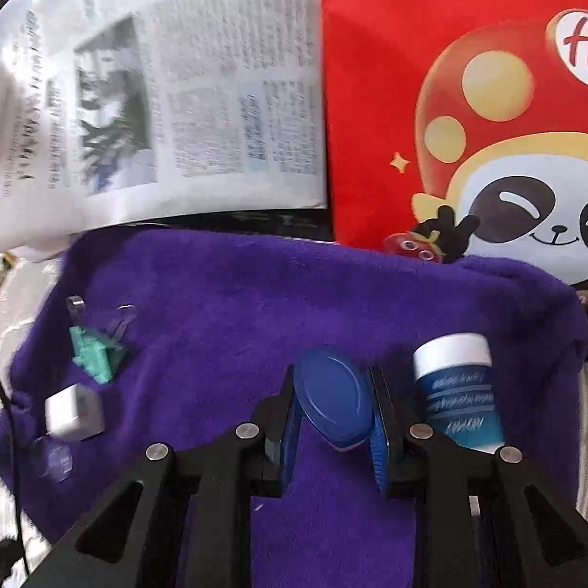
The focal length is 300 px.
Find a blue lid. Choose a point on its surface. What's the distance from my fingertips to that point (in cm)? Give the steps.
Where the fingertips would meet: pixel (336, 380), depth ~ 12.9 cm
Blue lid: pixel (332, 392), depth ~ 9.7 cm
Forward = object depth - fingertip depth = 9.7 - 12.9 = -3.2 cm
Right of the fingertips ~ -0.2 cm
Down from the fingertips ~ -0.5 cm
Straight-line distance = sqrt(forward**2 + right**2 + down**2) = sqrt((-3.2)**2 + (-0.2)**2 + (-0.5)**2) = 3.2 cm
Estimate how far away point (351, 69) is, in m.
0.09
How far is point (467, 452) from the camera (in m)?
0.07
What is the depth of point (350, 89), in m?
0.10
